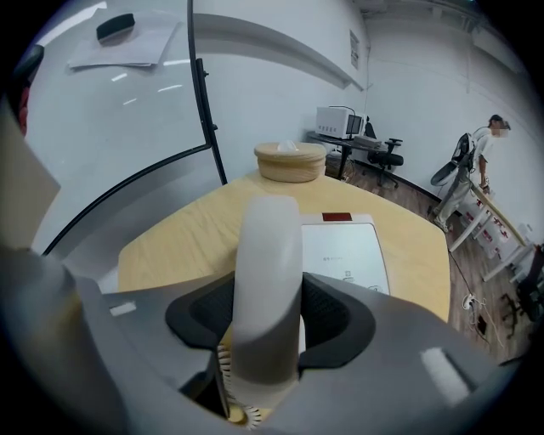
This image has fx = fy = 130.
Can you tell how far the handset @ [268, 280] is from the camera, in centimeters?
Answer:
It's 7.9 centimeters away.
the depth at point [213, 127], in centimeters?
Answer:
40.9 centimeters, roughly.
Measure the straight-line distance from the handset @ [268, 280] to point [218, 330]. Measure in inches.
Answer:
Somewhere around 1.8 inches.
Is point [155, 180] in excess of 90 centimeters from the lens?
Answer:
no
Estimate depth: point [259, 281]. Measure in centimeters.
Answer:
Looks like 7.8 centimeters.
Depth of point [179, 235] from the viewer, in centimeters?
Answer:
I'd estimate 24.2 centimeters.
